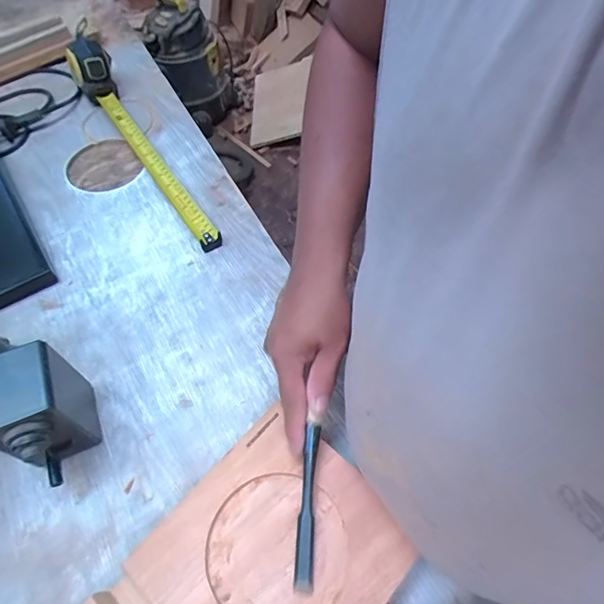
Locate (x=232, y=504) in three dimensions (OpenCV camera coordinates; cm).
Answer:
(-5.9, 17.0, 37.8)

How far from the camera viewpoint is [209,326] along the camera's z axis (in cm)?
50.7

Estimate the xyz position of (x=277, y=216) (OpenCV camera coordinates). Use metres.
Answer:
(-0.097, -0.340, 1.782)

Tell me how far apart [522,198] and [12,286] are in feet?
1.77

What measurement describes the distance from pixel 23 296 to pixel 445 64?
0.52 meters

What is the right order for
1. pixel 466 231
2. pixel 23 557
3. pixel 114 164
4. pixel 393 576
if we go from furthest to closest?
pixel 114 164
pixel 23 557
pixel 393 576
pixel 466 231

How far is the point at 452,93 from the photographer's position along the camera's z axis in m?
0.17

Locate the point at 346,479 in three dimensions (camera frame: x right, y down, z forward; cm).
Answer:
(3.8, 15.2, 38.6)

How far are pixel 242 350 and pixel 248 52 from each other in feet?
7.65

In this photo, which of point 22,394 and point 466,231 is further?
point 22,394

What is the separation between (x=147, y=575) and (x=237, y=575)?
0.226 feet

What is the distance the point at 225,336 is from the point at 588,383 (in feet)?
1.27

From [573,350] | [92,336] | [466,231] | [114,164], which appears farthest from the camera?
[114,164]

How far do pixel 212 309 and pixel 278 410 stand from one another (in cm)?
16.0

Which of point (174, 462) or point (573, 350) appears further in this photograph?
point (174, 462)

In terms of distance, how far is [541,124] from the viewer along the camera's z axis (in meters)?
0.15

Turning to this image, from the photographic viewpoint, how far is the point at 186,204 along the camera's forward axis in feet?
1.92

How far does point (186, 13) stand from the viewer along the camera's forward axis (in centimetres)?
175.5

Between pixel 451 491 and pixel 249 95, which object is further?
pixel 249 95

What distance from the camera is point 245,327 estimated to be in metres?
0.50

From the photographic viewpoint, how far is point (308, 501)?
365 mm

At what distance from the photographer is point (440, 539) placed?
0.27 meters

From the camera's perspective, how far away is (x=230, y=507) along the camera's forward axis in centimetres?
37.7
